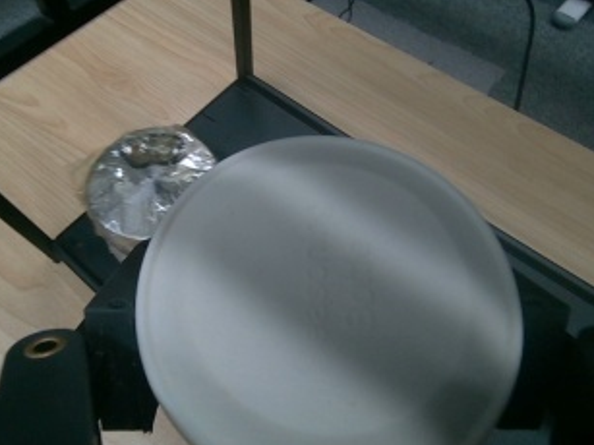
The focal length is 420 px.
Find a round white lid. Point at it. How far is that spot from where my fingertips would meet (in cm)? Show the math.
Where the fingertips would meet: at (295, 255), depth ≈ 11.2 cm
Round white lid: at (326, 296), depth ≈ 7.0 cm
Forward = object depth - fingertip depth = 7.0 - 11.2 = -4.2 cm
Right of the fingertips ≈ 0.2 cm
Down from the fingertips ≈ 0.4 cm
Distance = √(forward² + right² + down²) = √((-4.2)² + 0.2² + 0.4²) = 4.2 cm
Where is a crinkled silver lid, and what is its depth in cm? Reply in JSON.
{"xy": [144, 178], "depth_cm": 17.9}
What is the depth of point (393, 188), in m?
0.078
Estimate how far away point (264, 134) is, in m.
0.347
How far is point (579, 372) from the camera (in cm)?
6.6
